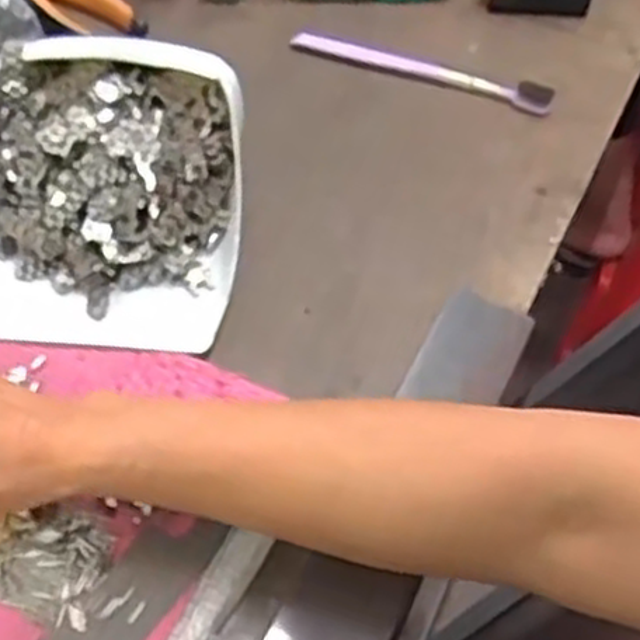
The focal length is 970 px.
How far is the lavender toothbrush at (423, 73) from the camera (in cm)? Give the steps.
Edges: (292, 38), (551, 104)
Real span across the view ≈ 18.6 cm
Span in pixels = sqrt((551 - 292)^2 + (104 - 38)^2) = 267 px
Distance from the camera = focal length * real span / span in pixels = 970 * 18.6 / 267 = 67.6 cm
